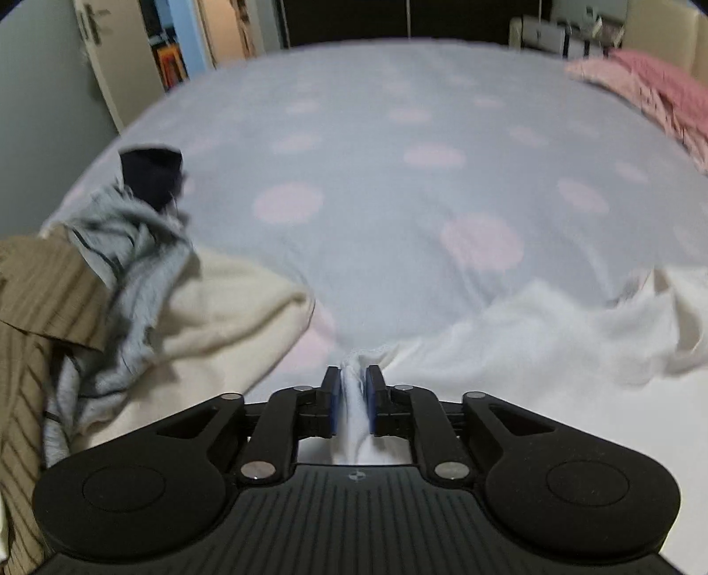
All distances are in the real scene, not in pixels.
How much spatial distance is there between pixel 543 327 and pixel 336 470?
0.553 ft

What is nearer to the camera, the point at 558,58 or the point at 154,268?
the point at 154,268

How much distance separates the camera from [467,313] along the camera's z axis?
8.57 inches

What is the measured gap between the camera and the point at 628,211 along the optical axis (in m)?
0.28

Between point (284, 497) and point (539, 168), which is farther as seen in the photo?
point (539, 168)

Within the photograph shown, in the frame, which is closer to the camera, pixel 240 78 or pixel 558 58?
pixel 240 78

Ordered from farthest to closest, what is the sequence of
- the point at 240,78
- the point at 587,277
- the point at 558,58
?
the point at 558,58 > the point at 240,78 > the point at 587,277

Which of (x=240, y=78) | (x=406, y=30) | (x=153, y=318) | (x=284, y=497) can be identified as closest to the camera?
(x=284, y=497)

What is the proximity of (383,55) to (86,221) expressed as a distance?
0.85 meters

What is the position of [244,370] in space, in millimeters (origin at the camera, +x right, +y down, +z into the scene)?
(-69, 48, 197)

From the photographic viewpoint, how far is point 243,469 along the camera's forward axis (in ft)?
0.20

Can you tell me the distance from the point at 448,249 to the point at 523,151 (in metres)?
0.23

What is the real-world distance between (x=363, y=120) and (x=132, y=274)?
14.86 inches

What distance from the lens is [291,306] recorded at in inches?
8.70

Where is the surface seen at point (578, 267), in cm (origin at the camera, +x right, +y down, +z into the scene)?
(19.1, -2.4, 23.4)

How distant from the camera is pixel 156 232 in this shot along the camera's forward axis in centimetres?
20.9

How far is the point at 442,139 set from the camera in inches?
14.80

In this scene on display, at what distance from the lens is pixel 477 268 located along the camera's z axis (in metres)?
0.24

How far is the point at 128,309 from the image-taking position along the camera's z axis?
162 millimetres

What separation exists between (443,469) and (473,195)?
0.951 feet

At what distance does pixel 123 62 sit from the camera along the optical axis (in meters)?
1.08

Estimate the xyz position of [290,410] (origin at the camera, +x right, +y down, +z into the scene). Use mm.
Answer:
(-19, 33, 91)

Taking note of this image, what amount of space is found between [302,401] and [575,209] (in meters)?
0.33
